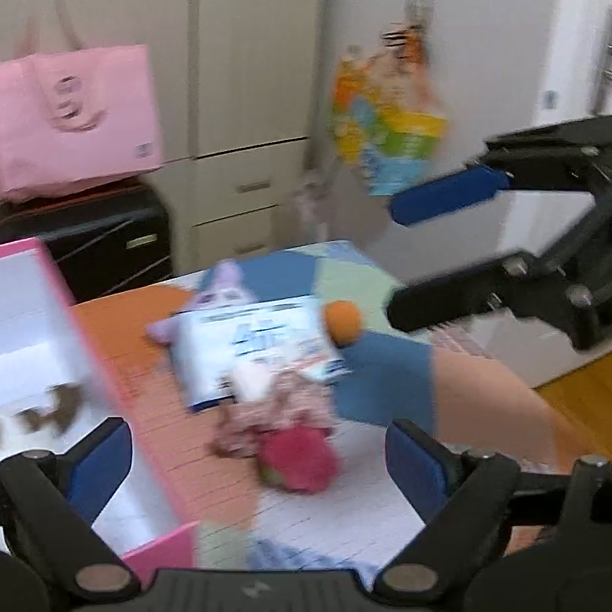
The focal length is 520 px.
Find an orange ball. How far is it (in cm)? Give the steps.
Position in the image: (342, 316)
Endpoints: (338, 300), (349, 344)
Size in the image = √((349 - 338)² + (344 - 300)²) = 45 px
True size ≈ 4.1 cm
Depth = focal length · true size / size in the image = 520 · 4.1 / 45 = 47.4 cm
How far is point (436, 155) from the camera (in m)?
0.969
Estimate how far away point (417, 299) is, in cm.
16.7
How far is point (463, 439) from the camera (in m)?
0.392
